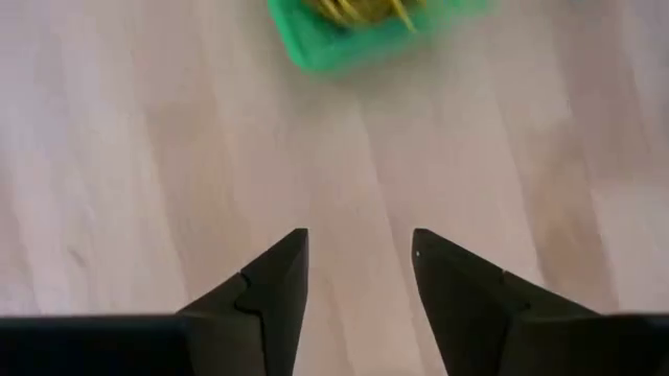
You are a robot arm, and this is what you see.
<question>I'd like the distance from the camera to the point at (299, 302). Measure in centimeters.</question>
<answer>8.7 centimeters</answer>
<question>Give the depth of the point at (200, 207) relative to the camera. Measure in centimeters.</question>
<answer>22.4 centimeters</answer>
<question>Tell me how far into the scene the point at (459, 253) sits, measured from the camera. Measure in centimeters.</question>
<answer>8.7 centimeters</answer>
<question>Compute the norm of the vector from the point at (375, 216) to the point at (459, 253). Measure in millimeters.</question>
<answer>140 millimeters</answer>
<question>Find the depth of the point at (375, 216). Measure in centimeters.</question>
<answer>22.7 centimeters</answer>
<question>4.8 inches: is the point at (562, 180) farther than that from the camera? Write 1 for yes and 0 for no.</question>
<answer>1</answer>
